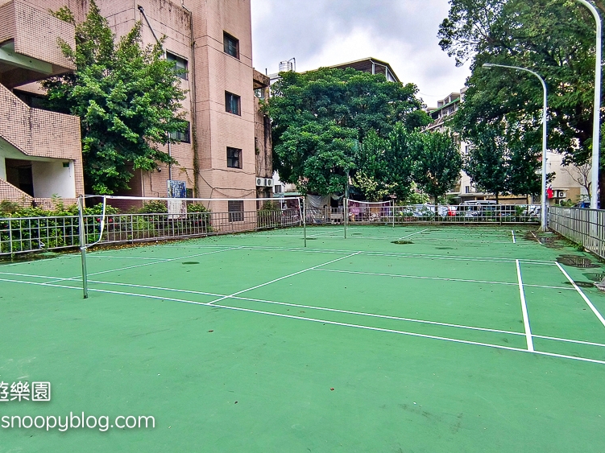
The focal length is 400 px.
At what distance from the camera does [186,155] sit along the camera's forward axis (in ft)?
67.3

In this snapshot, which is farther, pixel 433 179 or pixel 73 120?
pixel 433 179

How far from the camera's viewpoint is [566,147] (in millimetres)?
19708

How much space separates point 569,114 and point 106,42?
20362 millimetres

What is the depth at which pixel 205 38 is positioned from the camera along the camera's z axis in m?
20.6

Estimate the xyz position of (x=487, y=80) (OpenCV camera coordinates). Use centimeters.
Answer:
(900, -711, 1865)

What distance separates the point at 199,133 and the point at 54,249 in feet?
33.7

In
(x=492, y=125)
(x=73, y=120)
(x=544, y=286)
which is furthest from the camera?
(x=492, y=125)

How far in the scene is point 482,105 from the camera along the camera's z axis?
20034mm

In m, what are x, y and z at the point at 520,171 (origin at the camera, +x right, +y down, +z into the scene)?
(13.40, -3.36, 23.45)

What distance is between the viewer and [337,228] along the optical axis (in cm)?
2311

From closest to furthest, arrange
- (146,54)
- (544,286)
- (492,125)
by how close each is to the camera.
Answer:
(544,286)
(146,54)
(492,125)

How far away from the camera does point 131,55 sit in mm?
16215

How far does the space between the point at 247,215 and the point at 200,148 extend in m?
4.31

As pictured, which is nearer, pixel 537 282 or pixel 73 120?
pixel 537 282

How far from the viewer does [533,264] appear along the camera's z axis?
8545 millimetres

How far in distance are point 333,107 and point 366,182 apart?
5.46m

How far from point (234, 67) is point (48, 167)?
1134cm

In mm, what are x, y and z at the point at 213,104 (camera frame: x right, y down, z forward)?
(-4527, -6331, 20801)

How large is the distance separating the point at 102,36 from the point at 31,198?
7113 millimetres

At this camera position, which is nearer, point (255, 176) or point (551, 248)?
point (551, 248)

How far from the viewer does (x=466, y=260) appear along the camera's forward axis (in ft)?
30.7

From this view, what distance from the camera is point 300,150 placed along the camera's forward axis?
2512cm
